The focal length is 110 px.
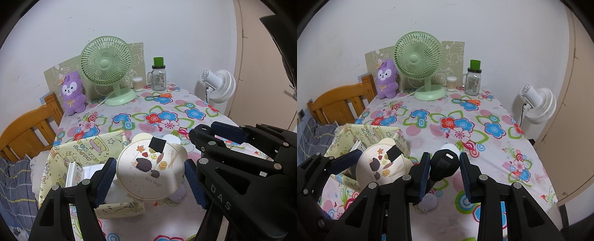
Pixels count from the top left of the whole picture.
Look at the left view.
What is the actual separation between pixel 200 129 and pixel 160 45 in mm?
668

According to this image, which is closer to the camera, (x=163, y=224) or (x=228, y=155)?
(x=228, y=155)

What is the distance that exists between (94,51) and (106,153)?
36.7 centimetres

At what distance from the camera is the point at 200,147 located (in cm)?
10.8

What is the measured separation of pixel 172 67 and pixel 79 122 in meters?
0.66

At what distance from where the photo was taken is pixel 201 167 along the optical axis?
66 millimetres

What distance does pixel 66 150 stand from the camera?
21.2 centimetres

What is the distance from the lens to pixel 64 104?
17.92 inches

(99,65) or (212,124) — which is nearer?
(212,124)

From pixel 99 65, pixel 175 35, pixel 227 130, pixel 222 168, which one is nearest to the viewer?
pixel 222 168

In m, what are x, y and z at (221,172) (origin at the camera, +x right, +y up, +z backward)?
(0.045, -0.027, -0.058)

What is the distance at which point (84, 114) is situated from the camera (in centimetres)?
46.5

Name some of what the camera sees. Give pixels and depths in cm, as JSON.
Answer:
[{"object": "white boxes", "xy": [74, 173], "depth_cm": 20.9}, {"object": "yellow fabric bin", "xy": [87, 148], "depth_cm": 22.7}]

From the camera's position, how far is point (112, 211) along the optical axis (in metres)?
0.12

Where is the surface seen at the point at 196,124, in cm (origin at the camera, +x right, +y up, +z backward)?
(16.3, 1.9, -37.4)

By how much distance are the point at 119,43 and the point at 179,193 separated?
49.8 centimetres

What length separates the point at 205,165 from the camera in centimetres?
6.6

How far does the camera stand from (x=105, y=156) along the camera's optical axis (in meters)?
0.25
